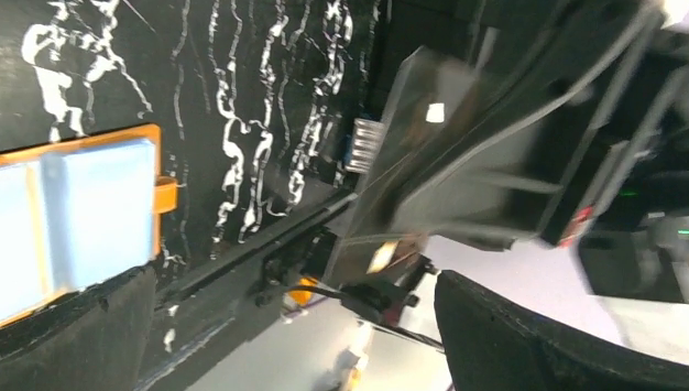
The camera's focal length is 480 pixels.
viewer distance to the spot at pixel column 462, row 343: 4.9 inches.
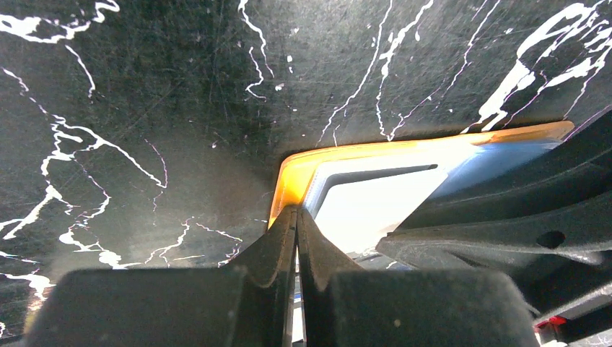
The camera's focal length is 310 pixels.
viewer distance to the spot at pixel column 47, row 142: 3.2 inches.
